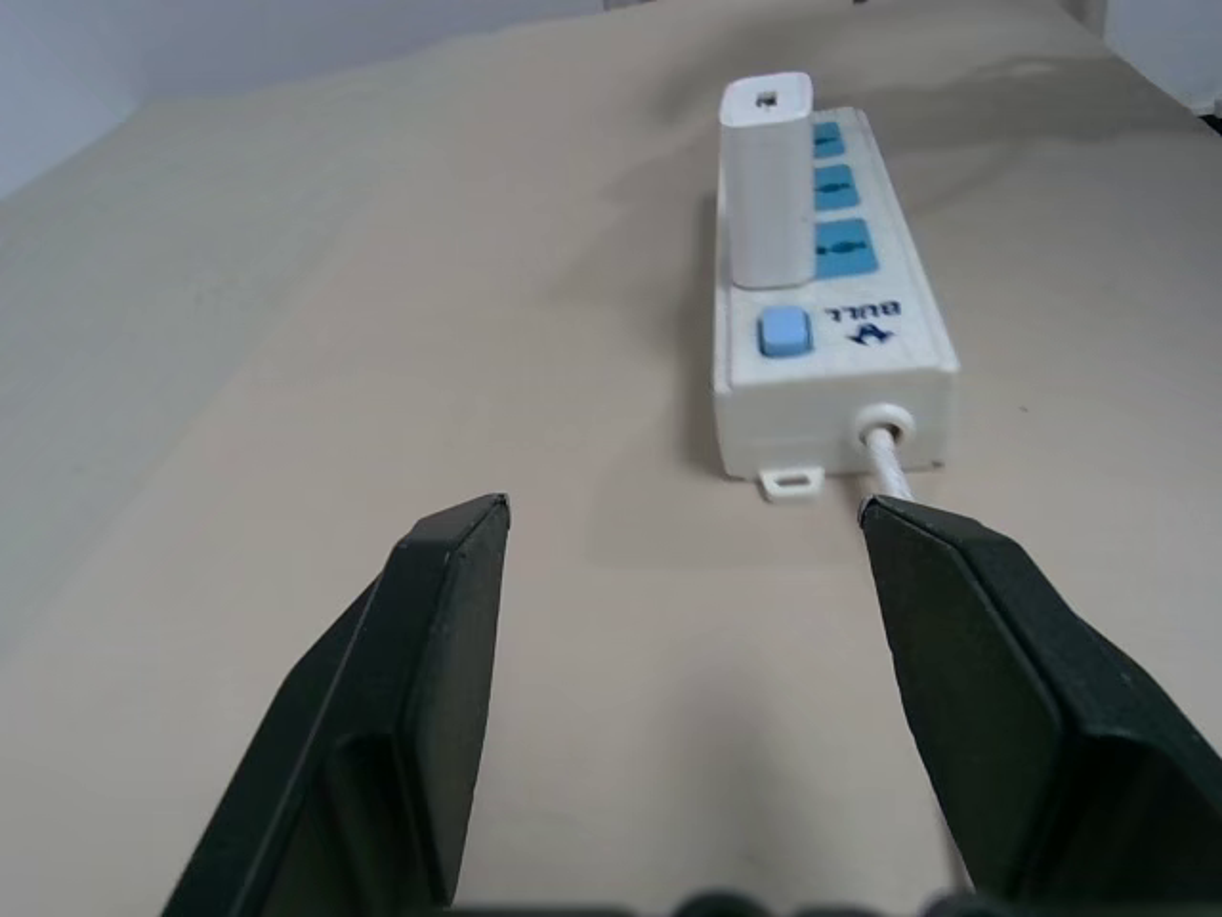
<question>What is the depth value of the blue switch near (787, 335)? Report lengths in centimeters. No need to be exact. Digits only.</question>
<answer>19</answer>
